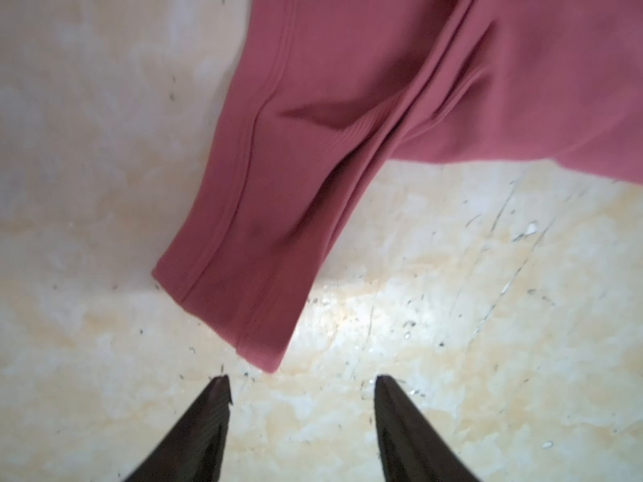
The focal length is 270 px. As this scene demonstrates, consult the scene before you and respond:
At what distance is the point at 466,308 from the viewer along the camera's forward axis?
6.51 inches

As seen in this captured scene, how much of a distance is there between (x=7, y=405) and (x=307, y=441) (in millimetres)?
170

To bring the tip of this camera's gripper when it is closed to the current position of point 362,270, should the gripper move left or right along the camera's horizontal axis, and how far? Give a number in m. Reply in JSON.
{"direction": "right", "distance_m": 0.030}

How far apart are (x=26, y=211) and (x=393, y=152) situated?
18.1 cm

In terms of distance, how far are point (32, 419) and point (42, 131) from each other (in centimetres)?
14.7

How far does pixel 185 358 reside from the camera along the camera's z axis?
146mm

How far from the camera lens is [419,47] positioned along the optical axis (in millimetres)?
128

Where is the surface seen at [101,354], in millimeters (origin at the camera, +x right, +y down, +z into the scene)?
(-120, 58, 138)

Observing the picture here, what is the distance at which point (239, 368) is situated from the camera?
0.152 m

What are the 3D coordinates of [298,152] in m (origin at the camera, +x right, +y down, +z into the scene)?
(-0.011, -0.040, 0.130)

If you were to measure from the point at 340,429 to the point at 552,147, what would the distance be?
0.190 m

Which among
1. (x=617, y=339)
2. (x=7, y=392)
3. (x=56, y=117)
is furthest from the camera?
(x=617, y=339)

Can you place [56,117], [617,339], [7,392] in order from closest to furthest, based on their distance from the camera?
[56,117] → [7,392] → [617,339]

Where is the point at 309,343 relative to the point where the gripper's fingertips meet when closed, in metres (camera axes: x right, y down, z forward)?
(0.001, 0.005, 0.061)

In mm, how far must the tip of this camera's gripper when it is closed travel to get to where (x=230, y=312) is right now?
58

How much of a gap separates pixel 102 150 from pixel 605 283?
0.287m

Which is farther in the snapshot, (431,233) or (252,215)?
(431,233)

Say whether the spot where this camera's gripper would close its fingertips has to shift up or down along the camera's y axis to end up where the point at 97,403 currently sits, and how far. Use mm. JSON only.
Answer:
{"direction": "down", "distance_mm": 36}

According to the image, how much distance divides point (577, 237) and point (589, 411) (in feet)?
0.382

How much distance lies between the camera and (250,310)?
0.135 meters

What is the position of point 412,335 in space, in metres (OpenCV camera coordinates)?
(0.053, 0.052, 0.164)

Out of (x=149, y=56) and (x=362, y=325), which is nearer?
(x=149, y=56)

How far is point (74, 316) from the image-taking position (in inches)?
5.22

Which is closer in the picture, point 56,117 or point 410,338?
point 56,117

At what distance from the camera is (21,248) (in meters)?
0.123

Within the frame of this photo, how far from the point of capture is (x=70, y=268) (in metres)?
0.128

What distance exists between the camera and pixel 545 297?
0.563 ft
